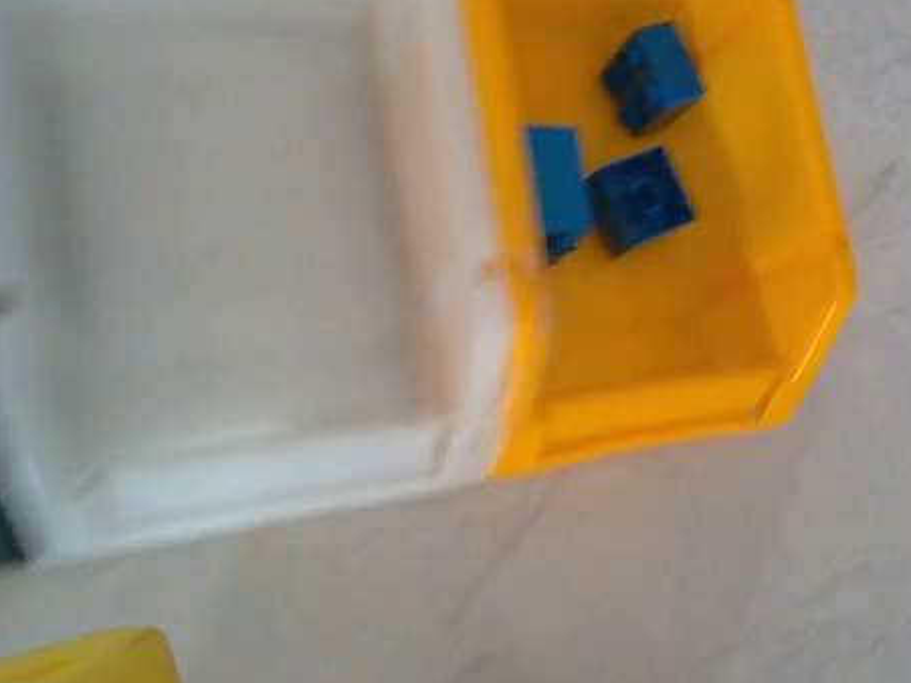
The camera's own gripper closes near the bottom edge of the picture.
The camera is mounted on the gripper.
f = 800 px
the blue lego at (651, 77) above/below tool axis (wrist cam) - up by 4 cm
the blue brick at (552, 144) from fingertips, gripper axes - left by 0 cm, up by 2 cm, forward by 21 cm
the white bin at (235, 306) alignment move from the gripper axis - left by 11 cm, down by 2 cm
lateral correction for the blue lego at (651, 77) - right by 3 cm
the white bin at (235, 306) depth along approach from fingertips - 17 cm
